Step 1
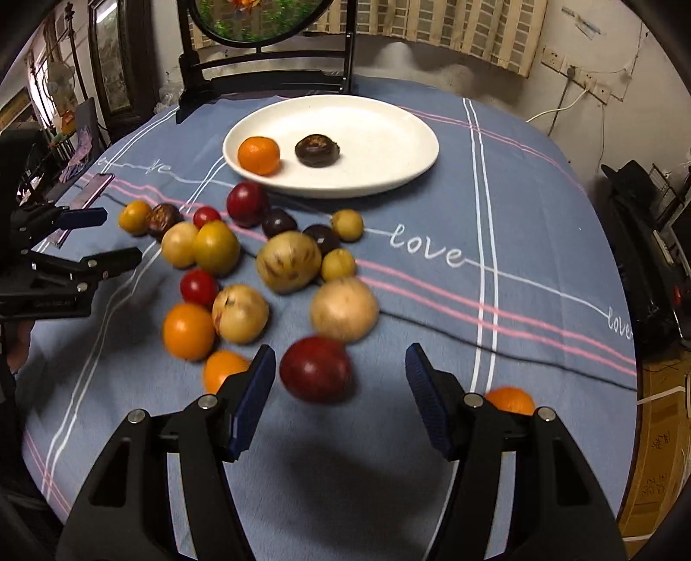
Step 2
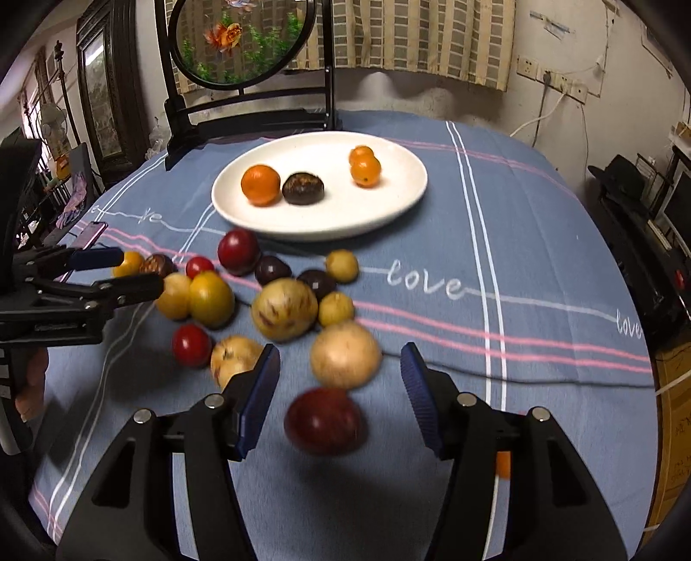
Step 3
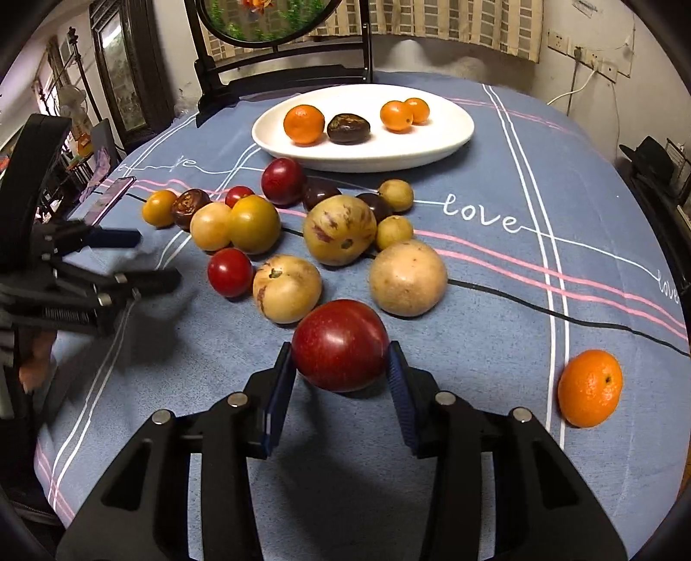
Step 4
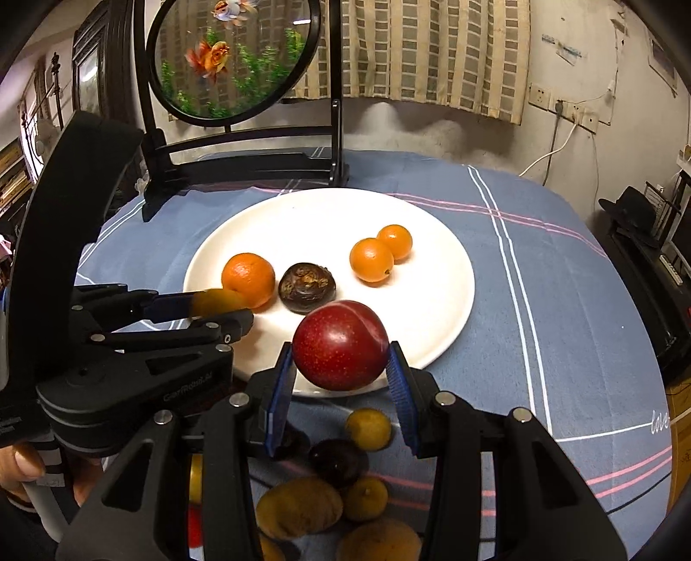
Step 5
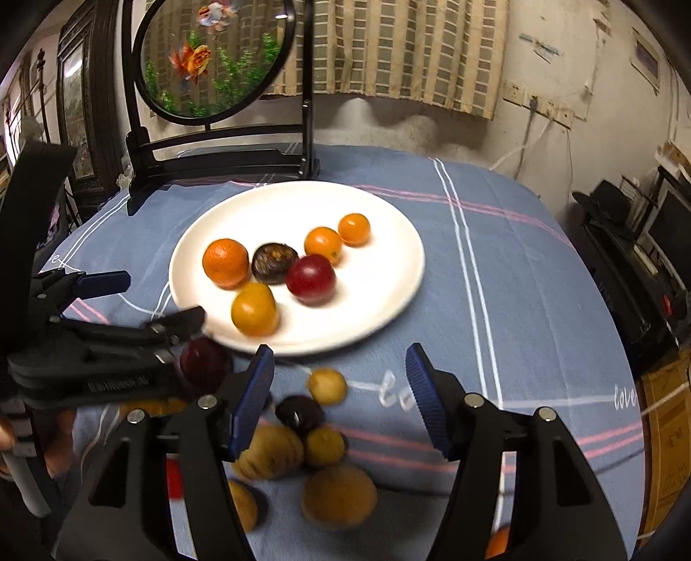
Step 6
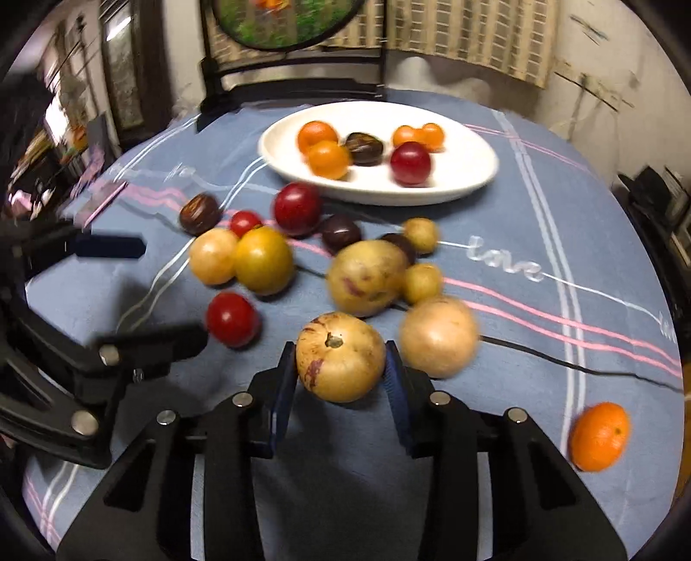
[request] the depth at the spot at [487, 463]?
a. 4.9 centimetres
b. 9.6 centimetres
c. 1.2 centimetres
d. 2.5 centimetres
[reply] b
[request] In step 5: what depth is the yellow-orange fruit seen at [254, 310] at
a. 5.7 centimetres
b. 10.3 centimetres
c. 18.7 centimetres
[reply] c
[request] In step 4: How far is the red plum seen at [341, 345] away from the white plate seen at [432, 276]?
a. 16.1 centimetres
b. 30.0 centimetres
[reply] a
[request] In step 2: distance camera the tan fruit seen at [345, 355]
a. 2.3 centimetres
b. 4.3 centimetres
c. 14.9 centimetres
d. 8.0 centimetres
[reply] c
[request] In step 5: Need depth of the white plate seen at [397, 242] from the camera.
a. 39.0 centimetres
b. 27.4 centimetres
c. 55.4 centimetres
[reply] b
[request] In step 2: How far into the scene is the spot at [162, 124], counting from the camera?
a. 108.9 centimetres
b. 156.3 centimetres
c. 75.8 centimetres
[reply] a
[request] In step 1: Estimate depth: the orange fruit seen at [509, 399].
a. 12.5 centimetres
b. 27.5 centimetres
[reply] a
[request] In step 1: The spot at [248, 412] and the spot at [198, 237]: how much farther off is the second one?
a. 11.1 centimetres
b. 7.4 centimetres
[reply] a
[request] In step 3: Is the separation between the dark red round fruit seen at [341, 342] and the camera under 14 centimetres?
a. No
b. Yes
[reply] b
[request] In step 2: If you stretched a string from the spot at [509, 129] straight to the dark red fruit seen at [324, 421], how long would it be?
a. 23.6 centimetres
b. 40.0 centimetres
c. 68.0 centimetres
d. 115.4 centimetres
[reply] d
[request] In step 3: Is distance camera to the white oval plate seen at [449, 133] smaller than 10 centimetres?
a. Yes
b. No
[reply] b
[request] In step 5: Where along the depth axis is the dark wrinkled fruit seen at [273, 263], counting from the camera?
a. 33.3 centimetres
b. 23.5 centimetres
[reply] b
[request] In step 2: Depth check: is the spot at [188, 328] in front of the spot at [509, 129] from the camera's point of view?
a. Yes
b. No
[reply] a
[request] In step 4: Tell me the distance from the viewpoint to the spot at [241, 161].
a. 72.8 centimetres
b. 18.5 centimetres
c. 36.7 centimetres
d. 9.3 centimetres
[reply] c
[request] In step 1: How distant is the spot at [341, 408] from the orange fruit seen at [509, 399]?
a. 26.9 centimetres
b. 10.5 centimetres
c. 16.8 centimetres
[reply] b
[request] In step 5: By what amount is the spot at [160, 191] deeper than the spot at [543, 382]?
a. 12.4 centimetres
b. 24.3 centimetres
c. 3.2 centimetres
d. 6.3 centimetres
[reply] b
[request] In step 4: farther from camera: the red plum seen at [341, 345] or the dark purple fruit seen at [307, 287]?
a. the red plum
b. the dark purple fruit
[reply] b
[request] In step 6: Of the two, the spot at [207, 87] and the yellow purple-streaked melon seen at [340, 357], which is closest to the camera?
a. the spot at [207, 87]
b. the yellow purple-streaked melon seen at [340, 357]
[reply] b
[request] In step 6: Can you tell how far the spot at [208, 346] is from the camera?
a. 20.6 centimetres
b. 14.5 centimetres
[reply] b
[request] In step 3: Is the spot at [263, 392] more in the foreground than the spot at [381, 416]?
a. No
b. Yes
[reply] b
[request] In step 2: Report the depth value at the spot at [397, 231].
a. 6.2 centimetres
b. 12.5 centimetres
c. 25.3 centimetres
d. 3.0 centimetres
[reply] c
